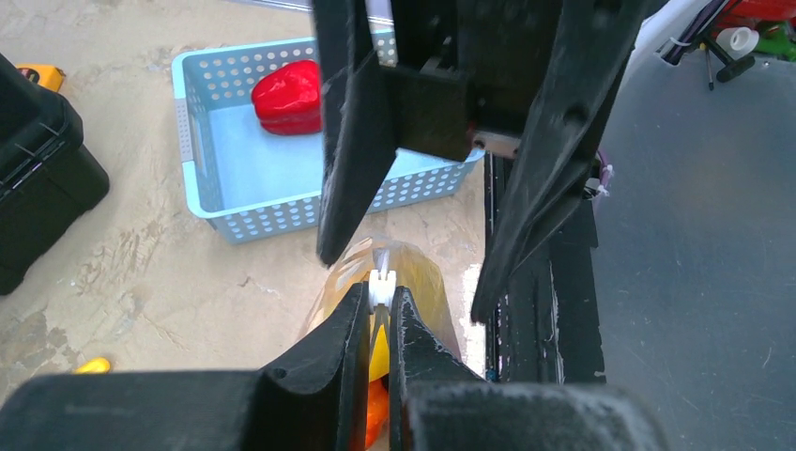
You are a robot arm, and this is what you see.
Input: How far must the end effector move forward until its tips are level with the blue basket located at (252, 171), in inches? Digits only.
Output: 11.2
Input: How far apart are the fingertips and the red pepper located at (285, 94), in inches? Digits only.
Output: 14.9
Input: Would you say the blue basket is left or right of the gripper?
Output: left
